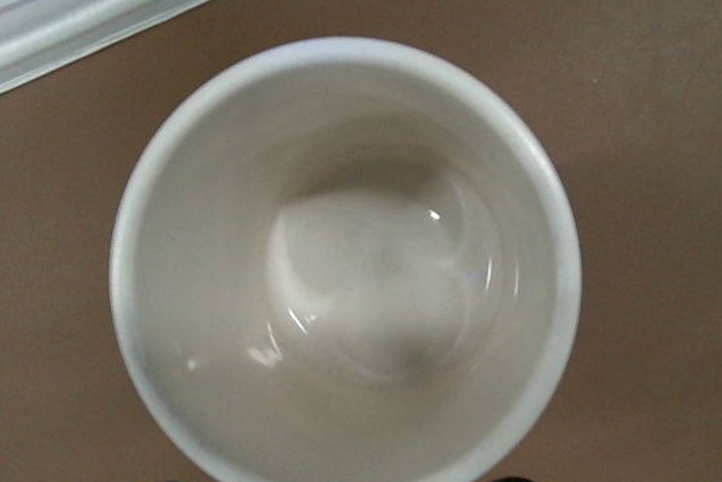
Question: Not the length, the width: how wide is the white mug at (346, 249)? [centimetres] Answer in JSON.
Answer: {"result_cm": 9.8}

